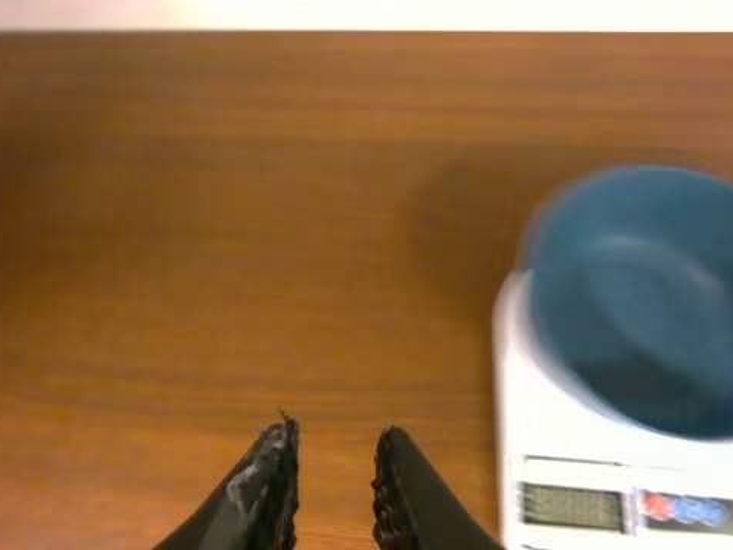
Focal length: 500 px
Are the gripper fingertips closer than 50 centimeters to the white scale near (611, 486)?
Yes.

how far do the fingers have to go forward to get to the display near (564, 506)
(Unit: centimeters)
About 14.4 centimeters, forward only.

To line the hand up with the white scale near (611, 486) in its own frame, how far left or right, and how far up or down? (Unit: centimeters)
It's 16.8 centimeters to the right and 18.4 centimeters down.

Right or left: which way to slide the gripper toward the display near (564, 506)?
It's right for the display near (564, 506).

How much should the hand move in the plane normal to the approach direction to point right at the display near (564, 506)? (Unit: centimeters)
The in-plane displacement from the gripper axis to the display near (564, 506) amounts to 13.8 centimeters to the right and 19.4 centimeters down.

